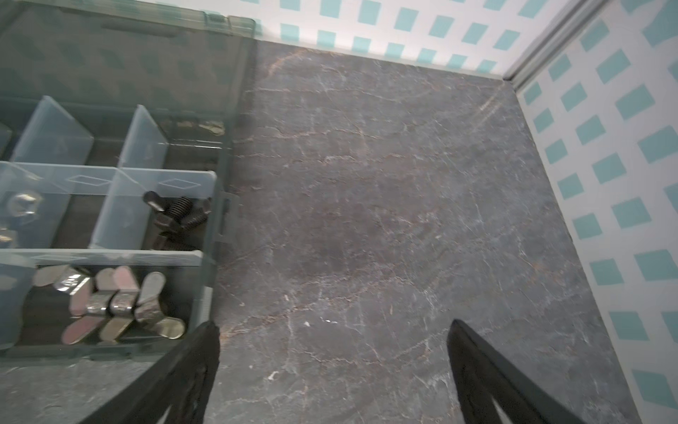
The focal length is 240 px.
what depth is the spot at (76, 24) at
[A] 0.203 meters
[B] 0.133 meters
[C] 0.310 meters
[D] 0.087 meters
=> C
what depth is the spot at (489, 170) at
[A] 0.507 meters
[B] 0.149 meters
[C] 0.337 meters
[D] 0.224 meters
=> C
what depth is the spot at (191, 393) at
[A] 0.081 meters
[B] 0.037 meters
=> A
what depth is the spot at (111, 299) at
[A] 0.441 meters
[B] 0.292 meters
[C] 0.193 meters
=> C
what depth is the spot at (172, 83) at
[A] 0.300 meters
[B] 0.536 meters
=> A
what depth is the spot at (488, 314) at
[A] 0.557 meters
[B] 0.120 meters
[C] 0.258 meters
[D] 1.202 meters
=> C
